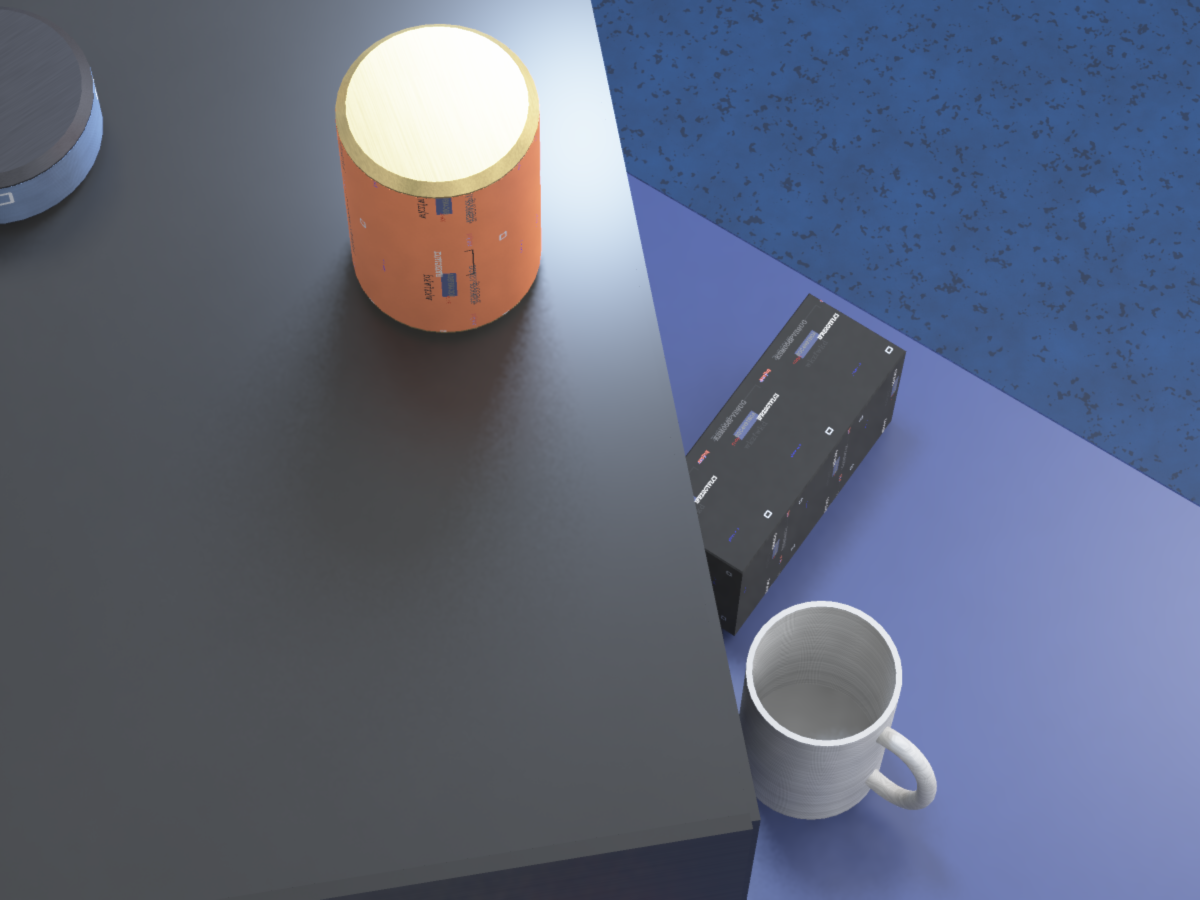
- the box at (x=787, y=448) distance from viewpoint: 1.64 m
- distance to the mug at (x=826, y=698) minus distance to the can at (x=441, y=176): 0.57 m
- depth to the surface at (x=735, y=470): 1.63 m
- larger camera distance the surface at (x=754, y=393) or the surface at (x=338, y=758): The surface at (x=754, y=393)
